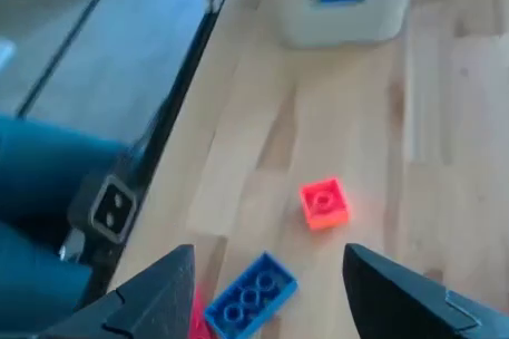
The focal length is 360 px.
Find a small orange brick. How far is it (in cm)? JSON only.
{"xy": [323, 204], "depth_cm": 28.0}
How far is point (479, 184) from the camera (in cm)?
27.4
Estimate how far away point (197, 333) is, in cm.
25.2
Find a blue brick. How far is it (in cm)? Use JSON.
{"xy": [252, 297], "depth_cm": 25.9}
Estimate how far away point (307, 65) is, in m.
0.383
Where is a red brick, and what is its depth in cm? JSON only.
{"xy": [199, 338], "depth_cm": 24.9}
